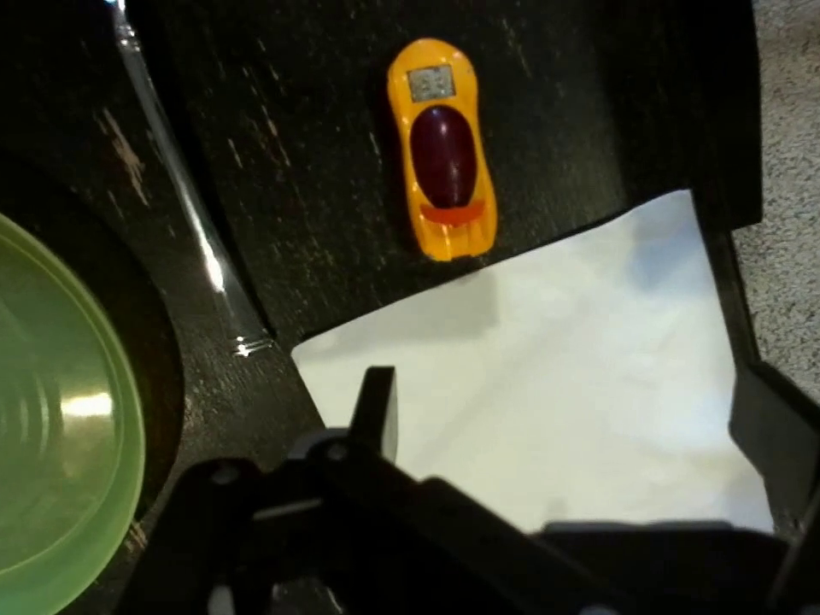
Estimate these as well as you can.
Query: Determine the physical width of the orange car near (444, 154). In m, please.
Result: 0.027 metres.
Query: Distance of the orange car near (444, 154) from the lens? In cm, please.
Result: 20.8 centimetres.
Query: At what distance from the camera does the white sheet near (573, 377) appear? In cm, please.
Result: 25.4 centimetres.
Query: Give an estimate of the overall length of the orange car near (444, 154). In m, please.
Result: 0.073 metres.
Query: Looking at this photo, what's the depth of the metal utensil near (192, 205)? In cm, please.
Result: 22.2 centimetres.
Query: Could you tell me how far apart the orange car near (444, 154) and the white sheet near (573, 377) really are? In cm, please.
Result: 10.5 centimetres.
